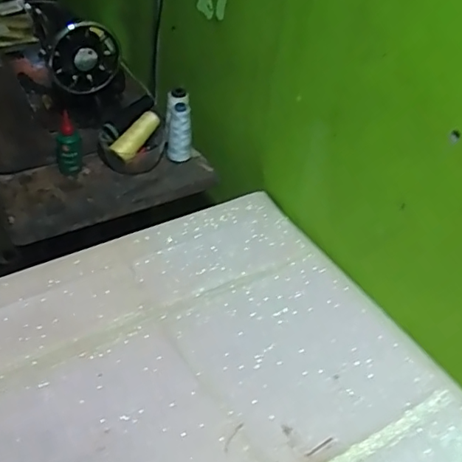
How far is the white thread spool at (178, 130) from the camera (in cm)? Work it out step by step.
Opposite edges: (177, 88), (180, 163)
Physical size ≈ 14.3 cm
Size in pixels = √((180 - 177)² + (163 - 88)²) = 75 px
Focal length ≈ 530 px
Distance = focal length × physical size / size in pixels = 530 × 14.3 / 75 = 101.1 cm
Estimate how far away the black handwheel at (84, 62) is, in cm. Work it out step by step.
Opposite edges: (84, 20), (84, 95)
Physical size ≈ 13.8 cm
Size in pixels = 95 - 20 = 75 px
Distance = focal length × physical size / size in pixels = 530 × 13.8 / 75 = 97.5 cm
